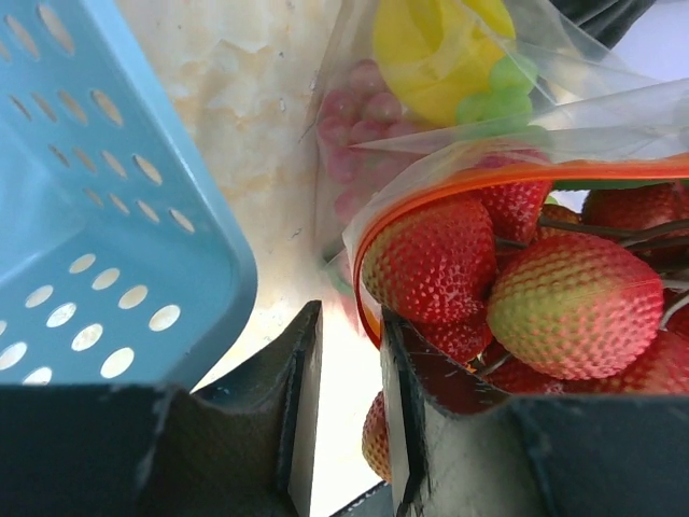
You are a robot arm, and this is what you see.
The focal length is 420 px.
Please compute the straight-line distance between the surface at (271, 380) and the surface at (559, 464). Answer in cm.
roughly 6.0 cm

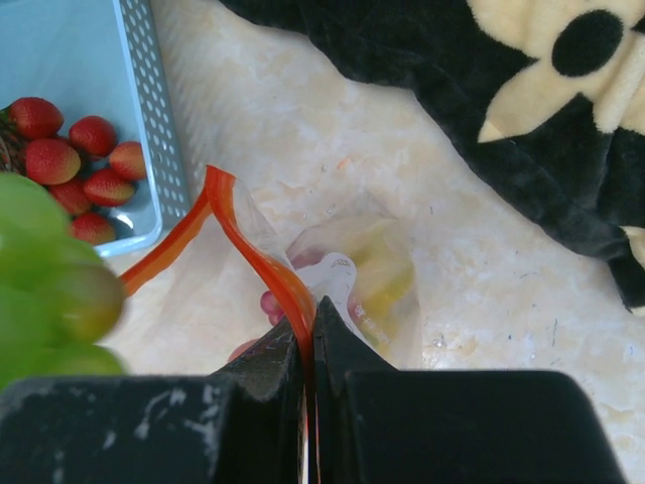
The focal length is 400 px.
Please compute the straight-line distance between the surface at (526, 170) and the surface at (119, 206). Answer in cm.
roughly 36.0 cm

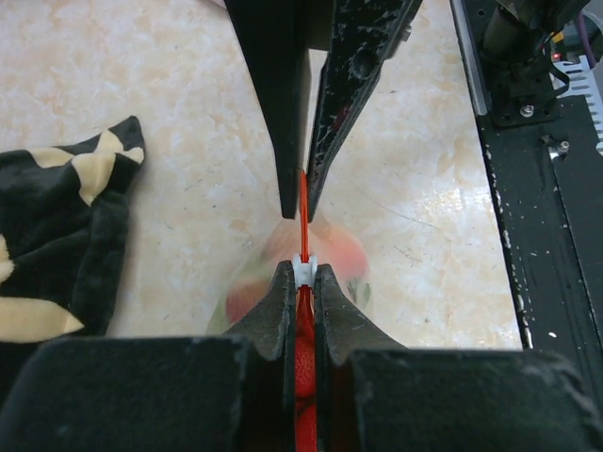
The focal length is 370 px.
Please compute the straight-line distance between the surface at (109, 174) and the surface at (561, 177). Answer in cm.
roughly 47.4 cm

